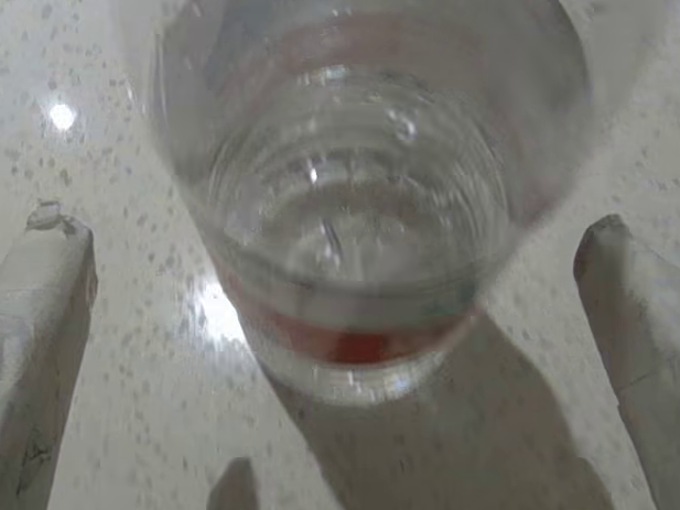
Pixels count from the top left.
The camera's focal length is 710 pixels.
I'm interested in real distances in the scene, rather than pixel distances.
straight-line distance the point at (61, 57) to the point at (477, 437) = 6.7 inches
the point at (182, 348) / the point at (643, 134) distance = 5.8 inches
d(the point at (580, 213), the point at (160, 476)) = 5.4 inches
camera range to the point at (580, 213) = 8.2 inches
the point at (153, 478) camera distance = 7.1 inches
range to the point at (160, 476) = 7.1 inches
depth of the point at (477, 437) = 7.4 inches
camera range to the point at (182, 348) = 7.6 inches
